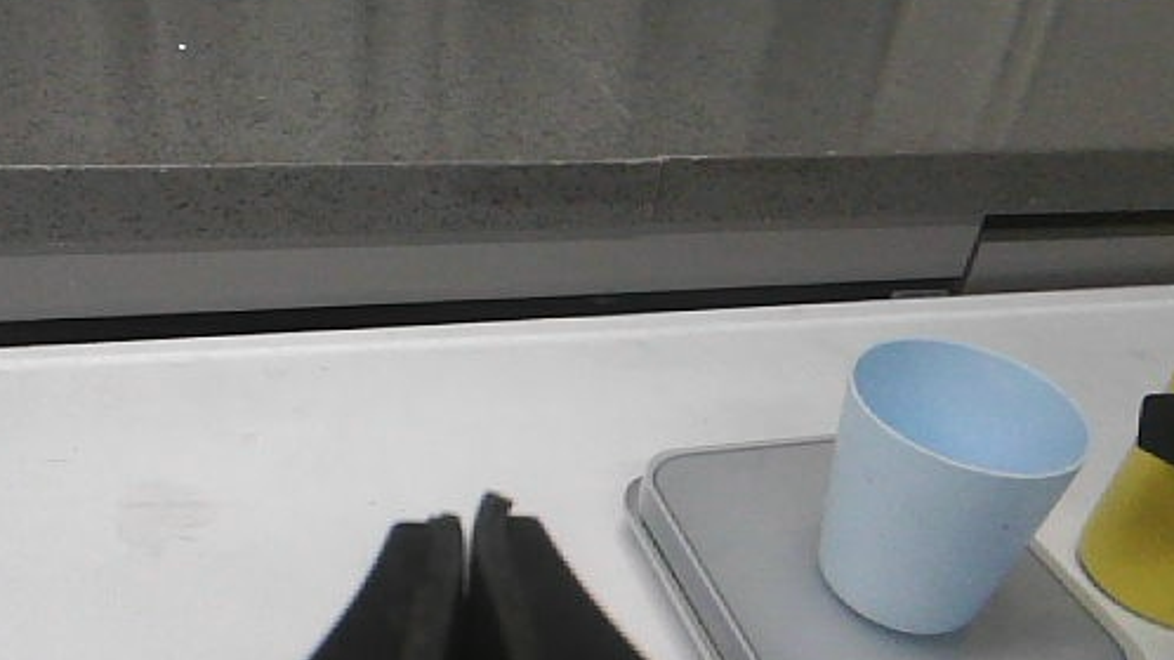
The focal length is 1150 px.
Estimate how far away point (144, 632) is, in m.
0.424
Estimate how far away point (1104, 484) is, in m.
0.545
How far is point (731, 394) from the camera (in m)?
0.585
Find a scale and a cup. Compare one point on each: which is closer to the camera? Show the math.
Scale: pixel (762, 578), depth ≈ 42.6 cm
Cup: pixel (946, 486), depth ≈ 36.0 cm
Comparison: 36.0 < 42.6
Closer: cup
